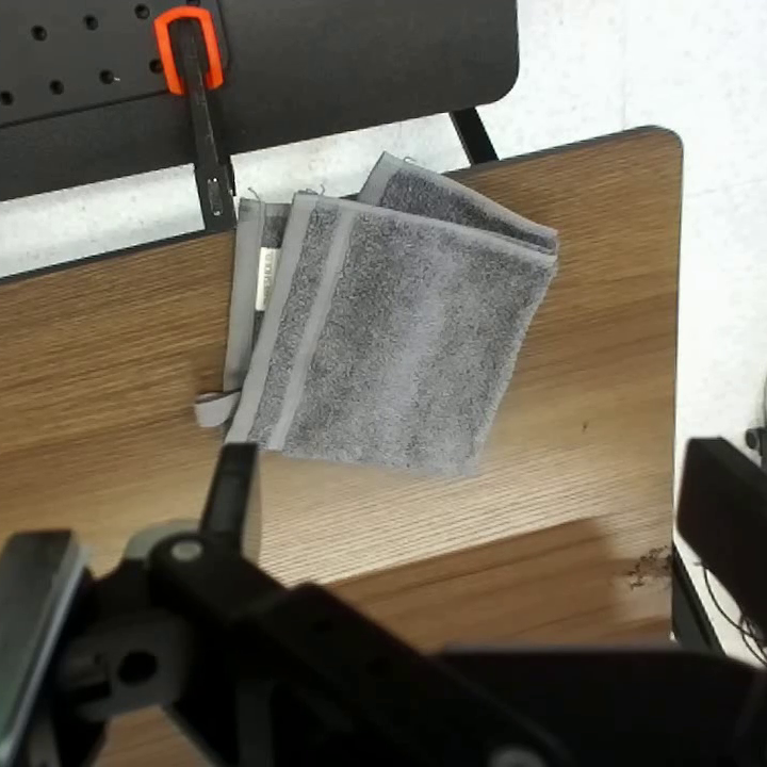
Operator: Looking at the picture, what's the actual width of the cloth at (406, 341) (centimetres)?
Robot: 15.5 cm
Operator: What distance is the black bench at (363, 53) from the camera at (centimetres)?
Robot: 41.4 cm
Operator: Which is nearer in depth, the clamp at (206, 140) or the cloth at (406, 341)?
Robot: The clamp
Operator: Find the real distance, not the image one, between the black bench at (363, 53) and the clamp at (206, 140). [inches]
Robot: 3.9 in
